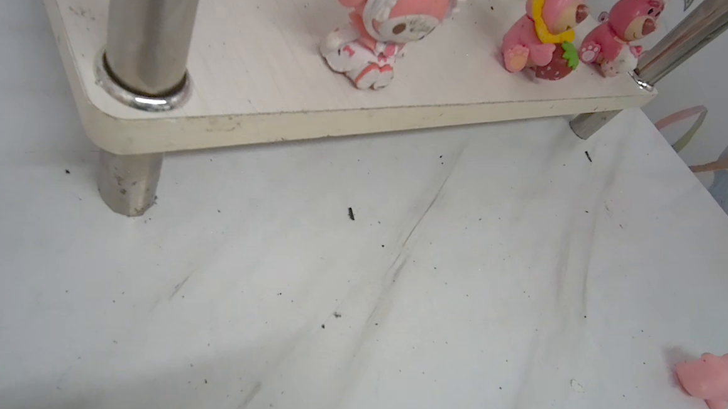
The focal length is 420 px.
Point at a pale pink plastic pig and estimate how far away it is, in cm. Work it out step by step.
Position in the image: (715, 377)
Endpoints: (710, 354), (727, 407)
Span in pixels = √((727 − 710)² + (407 − 354)²) = 56 px
True span ≈ 3.6 cm
Depth = focal length × true span / span in pixels = 420 × 3.6 / 56 = 27.0 cm
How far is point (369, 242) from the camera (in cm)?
24.3
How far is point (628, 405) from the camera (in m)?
0.269
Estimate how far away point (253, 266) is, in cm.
20.4
